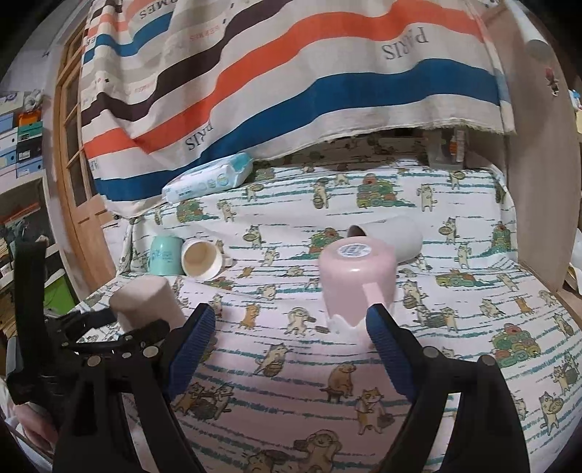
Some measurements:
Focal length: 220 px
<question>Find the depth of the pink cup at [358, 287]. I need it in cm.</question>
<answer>19.5 centimetres, roughly.</answer>
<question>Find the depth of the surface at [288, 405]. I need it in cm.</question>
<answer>15.9 centimetres, roughly.</answer>
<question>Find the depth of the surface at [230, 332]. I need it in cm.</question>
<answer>26.5 centimetres, roughly.</answer>
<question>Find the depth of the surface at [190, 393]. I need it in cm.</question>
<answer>17.4 centimetres, roughly.</answer>
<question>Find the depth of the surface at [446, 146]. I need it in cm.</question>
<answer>30.0 centimetres, roughly.</answer>
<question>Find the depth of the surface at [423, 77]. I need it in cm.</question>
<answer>23.9 centimetres, roughly.</answer>
